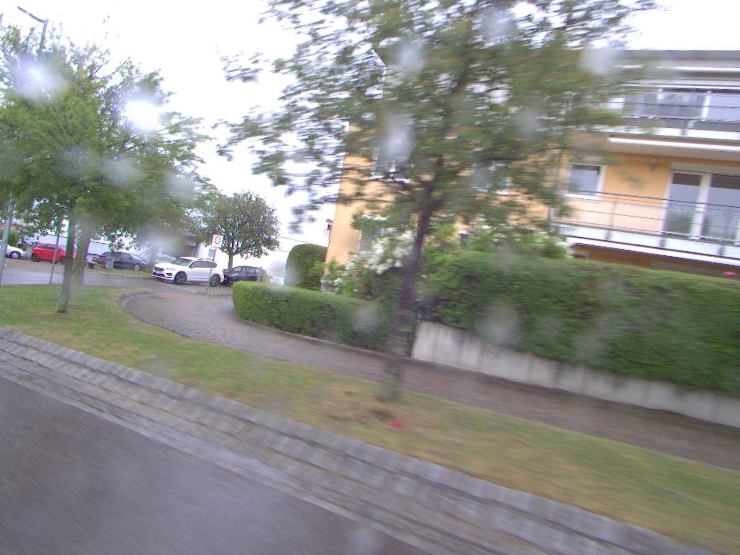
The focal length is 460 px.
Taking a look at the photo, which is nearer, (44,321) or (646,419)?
(646,419)

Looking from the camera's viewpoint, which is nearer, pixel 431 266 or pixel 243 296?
pixel 431 266

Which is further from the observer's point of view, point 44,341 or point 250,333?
point 250,333

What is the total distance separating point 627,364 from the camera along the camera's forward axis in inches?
299

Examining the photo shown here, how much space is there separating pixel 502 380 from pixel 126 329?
23.5 feet

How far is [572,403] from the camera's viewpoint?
7.65 meters

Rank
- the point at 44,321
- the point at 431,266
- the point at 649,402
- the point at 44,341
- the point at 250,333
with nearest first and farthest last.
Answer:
the point at 44,341, the point at 649,402, the point at 44,321, the point at 431,266, the point at 250,333

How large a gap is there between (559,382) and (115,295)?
12.3m

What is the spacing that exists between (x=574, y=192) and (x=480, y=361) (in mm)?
5374

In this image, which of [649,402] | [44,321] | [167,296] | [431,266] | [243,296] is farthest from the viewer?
[167,296]

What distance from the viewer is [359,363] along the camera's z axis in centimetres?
896

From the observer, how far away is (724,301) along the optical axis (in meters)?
6.84

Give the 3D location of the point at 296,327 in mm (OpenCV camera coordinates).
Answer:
(-1866, 1234, 11638)

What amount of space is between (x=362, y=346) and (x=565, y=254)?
4.79 m

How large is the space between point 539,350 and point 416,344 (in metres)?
2.69

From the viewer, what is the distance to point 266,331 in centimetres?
1181

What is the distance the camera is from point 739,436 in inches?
266

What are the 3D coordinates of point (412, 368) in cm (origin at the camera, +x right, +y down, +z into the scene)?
(86, 175, 902)

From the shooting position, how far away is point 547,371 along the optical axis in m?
8.62

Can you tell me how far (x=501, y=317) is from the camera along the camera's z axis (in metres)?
8.59

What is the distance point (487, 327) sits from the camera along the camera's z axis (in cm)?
881

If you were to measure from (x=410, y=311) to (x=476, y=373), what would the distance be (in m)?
4.72

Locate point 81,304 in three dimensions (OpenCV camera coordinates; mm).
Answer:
(-6638, 607, 10711)
